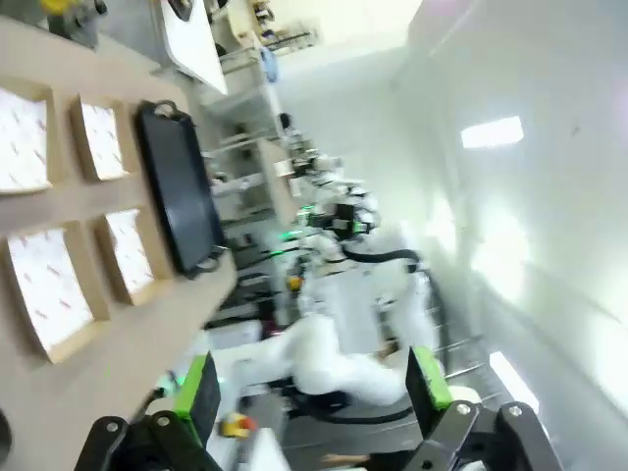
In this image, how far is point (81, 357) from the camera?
1.173ft

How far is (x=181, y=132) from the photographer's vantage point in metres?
0.838

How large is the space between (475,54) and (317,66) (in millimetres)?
1965

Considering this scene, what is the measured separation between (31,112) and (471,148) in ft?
11.365

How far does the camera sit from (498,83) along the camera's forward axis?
7.628 ft

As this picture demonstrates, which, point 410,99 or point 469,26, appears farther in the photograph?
point 410,99

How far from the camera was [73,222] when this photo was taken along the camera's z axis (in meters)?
0.381

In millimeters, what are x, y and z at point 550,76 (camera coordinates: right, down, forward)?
(1498, -1037, 1713)

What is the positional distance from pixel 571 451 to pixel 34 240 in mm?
3499

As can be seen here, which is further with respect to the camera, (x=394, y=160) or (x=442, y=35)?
(x=394, y=160)

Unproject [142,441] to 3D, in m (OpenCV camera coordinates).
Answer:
(-0.051, 0.060, 0.086)

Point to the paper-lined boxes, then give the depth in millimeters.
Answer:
(48, 289), 333 millimeters

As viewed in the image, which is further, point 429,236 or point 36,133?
point 429,236

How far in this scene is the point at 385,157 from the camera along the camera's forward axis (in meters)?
4.614

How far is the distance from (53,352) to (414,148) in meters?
4.776

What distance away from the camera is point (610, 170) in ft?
4.773

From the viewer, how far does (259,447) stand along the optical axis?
1.061m

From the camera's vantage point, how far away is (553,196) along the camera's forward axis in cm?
208.7
